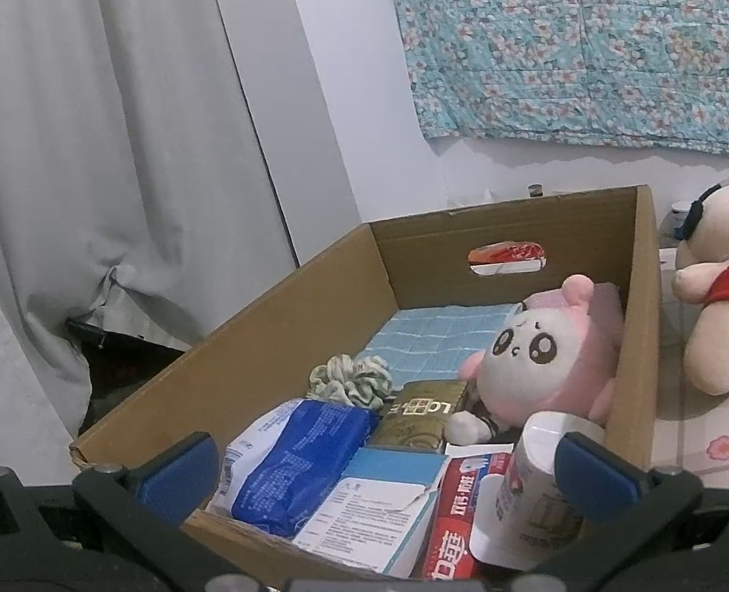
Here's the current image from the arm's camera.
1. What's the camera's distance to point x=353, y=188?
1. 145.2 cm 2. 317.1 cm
1
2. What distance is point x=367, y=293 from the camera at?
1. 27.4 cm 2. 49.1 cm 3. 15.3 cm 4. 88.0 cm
2
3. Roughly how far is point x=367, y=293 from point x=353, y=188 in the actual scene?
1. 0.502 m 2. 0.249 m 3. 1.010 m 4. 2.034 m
3
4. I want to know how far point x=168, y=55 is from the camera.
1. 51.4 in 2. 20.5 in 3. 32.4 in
1
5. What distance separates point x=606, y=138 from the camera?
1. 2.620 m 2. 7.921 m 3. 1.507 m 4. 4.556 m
3
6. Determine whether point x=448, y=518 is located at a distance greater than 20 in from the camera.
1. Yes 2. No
2
